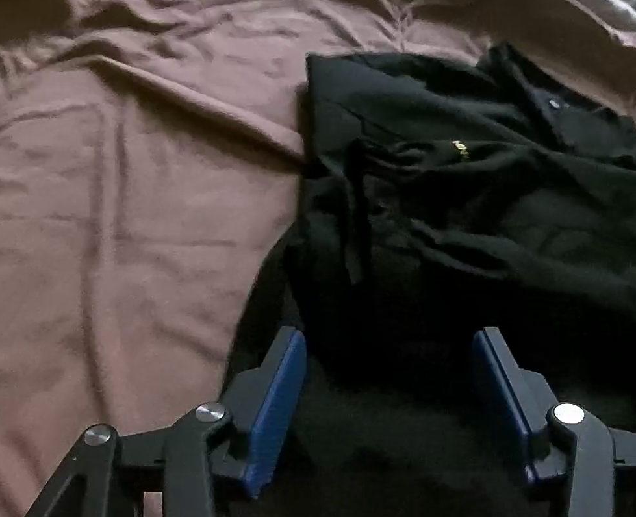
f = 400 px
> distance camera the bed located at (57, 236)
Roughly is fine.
8 inches
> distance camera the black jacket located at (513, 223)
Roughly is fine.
10 inches
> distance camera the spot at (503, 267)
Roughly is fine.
8 inches
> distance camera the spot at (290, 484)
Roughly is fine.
6 inches
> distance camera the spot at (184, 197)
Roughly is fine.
10 inches
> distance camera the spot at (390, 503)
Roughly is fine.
6 inches
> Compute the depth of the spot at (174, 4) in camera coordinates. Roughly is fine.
14 inches
